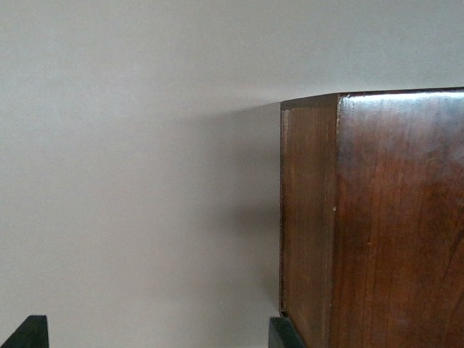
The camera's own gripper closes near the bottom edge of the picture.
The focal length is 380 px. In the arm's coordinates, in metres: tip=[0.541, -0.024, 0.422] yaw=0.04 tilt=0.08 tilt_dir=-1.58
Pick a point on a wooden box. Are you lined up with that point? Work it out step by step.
Wooden box: pixel (385, 171)
Going straight down, the gripper lands at: (176, 189)
Offset right in the image ≈ 0.211 m
Offset up in the image ≈ 0.048 m
Image right, in the arm's axes = (cos(yaw), sin(yaw)) = (cos(0.04), sin(0.04)) = (0.999, 0.040)
Image up, in the arm's axes = (-sin(yaw), cos(yaw)) = (-0.040, 0.999)
Move = offset right × image right + offset up × image up = 0.211 × (0.999, 0.040) + 0.048 × (-0.040, 0.999) = (0.209, 0.056) m
Goal = tip + move = (0.541, -0.024) + (0.209, 0.056) = (0.750, 0.032) m
Distance to move = √(0.209² + 0.056²) = 0.216 m
Lined up (within 0.02 m)? 0.216 ≥ 0.02, so no
